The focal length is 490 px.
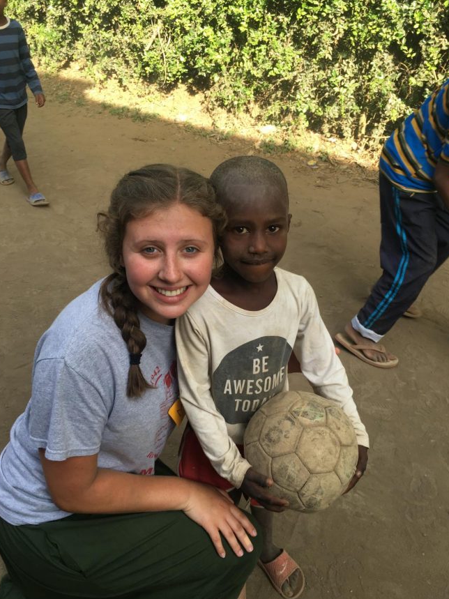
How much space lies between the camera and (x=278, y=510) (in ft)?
5.52

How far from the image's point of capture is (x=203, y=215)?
1.51 meters

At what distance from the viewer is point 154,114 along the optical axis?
25.8 feet

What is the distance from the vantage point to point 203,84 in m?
8.01

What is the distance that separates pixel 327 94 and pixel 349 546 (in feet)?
19.5

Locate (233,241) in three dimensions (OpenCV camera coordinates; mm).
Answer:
(30, -200, 1688)

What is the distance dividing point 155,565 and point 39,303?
8.54ft

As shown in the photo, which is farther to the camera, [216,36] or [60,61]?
[60,61]

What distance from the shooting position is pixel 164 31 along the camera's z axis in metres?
7.79

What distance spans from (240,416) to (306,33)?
6.13 metres

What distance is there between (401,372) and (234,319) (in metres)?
2.17

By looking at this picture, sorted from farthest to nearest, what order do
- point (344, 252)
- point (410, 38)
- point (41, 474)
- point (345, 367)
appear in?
point (410, 38)
point (344, 252)
point (345, 367)
point (41, 474)

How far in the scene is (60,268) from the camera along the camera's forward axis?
13.8 ft

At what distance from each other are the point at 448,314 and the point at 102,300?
3344 mm

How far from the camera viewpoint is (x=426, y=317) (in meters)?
3.98

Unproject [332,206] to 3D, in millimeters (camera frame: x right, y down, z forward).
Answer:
(1226, -1057, 5515)

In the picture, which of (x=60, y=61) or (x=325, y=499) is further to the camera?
(x=60, y=61)

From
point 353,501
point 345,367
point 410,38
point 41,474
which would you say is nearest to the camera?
point 41,474

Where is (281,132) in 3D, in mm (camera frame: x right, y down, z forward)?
(824, -2418, 7073)

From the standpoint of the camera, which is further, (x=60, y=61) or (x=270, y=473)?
(x=60, y=61)

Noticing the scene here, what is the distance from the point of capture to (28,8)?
31.0 feet

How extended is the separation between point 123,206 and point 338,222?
4.05 m

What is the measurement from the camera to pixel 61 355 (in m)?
1.37
